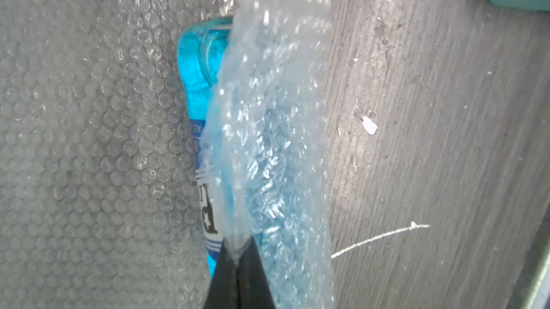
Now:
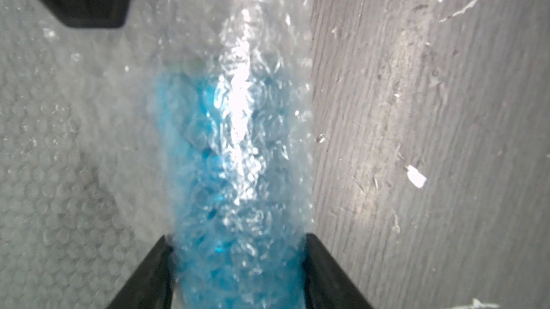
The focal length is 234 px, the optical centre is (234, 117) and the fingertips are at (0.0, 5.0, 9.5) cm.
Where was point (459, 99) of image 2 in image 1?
[401, 63]
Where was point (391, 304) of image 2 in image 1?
[350, 230]
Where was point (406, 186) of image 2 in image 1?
[362, 133]
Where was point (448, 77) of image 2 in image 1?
[393, 45]
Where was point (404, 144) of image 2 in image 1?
[361, 99]
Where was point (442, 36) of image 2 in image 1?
[390, 13]
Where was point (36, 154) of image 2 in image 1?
[45, 119]
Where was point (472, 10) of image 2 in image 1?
out of view
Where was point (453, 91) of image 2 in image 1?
[398, 56]
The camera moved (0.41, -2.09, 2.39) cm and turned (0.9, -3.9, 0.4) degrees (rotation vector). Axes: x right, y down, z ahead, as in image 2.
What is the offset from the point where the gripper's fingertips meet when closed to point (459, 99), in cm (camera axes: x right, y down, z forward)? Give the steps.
In image 1: (401, 63)
Lens distortion: small
With the camera's turn undone = (401, 63) rotated by (-0.9, 3.9, -0.4) degrees = (425, 63)
Shift in y = 63 - 99 = -36 px
Pixels from centre = 63 - 117 = -54 px
Depth = (focal length * move down - pixels from centre * move ahead) / shift = (234 * (-2.09) - (-54) * 2.39) / (-36) = (-489.06 - (-129.06)) / (-36) = -360 / (-36) = 10.0 cm
Right of the camera = (x - centre x) * depth / focal length = (459 - 234) * 10.0 / 234 = 9.6 cm
Down from the camera = (y - centre y) * depth / focal length = (99 - 117) * 10.0 / 234 = -0.8 cm
From the fingertips = (right, down, depth) - fingertips = (9.6, -0.8, 10.0) - (0.0, 5.0, 9.5) = (9.6, -5.8, 0.5) cm
Would closing now pinch that exact spot? no
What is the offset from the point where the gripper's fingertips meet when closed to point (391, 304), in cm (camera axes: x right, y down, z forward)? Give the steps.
In image 1: (350, 230)
Lens distortion: small
With the camera's turn undone = (350, 230) rotated by (-0.9, 3.9, -0.4) degrees = (372, 238)
Shift in y = 238 - 304 = -66 px
Pixels from centre = 238 - 117 = 121 px
Depth = (focal length * move down - pixels from centre * move ahead) / shift = (234 * (-2.09) - 121 * 2.39) / (-66) = (-489.06 - 289.19) / (-66) = -778.25 / (-66) = 11.8 cm
Right of the camera ~ 7.9 cm
Down from the camera ~ 8.9 cm
From the fingertips = (right, down, depth) - fingertips = (7.9, 8.9, 11.8) - (0.0, 5.0, 9.5) = (7.9, 3.9, 2.3) cm
Would closing now pinch that exact spot? no
